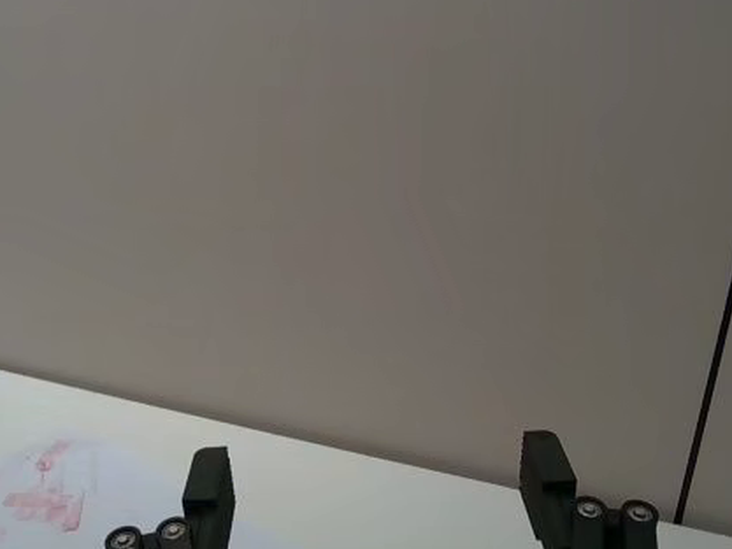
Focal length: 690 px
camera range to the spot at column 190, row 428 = 20.5 inches
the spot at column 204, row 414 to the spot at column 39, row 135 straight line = 9.6 inches
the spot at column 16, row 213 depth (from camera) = 21.0 inches
